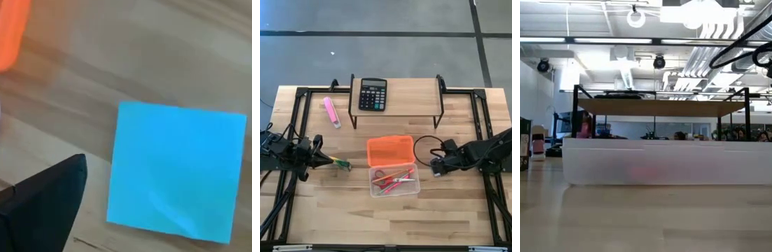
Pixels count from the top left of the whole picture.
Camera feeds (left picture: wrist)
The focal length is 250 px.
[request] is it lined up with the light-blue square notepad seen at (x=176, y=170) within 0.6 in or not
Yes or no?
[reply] no
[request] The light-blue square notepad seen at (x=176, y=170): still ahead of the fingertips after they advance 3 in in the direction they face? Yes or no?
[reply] no
